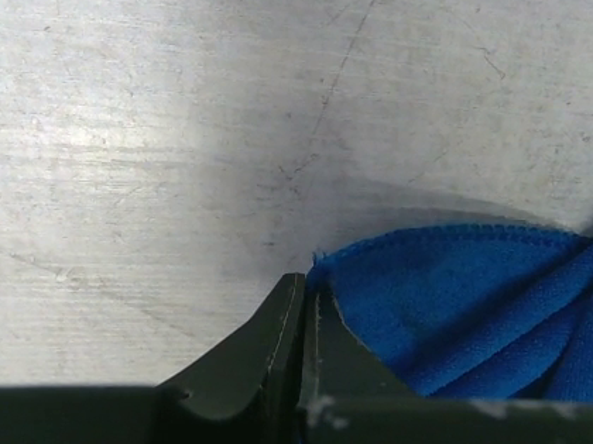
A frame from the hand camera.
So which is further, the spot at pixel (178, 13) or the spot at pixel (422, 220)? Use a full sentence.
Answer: Checking the spot at pixel (178, 13) against the spot at pixel (422, 220), the farther from the camera turns out to be the spot at pixel (422, 220).
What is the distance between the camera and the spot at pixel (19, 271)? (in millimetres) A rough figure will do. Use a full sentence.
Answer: Measured from the camera, the spot at pixel (19, 271) is 164 millimeters away.
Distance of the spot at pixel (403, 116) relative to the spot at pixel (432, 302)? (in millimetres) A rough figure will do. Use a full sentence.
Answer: The spot at pixel (403, 116) lies at a distance from the spot at pixel (432, 302) of about 59 millimeters.
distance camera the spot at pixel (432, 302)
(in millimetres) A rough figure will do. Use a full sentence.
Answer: From where the picture was taken, the spot at pixel (432, 302) is about 170 millimeters away.
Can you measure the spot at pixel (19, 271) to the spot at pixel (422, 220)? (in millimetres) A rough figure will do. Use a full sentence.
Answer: The estimated distance from the spot at pixel (422, 220) to the spot at pixel (19, 271) is 119 millimeters.
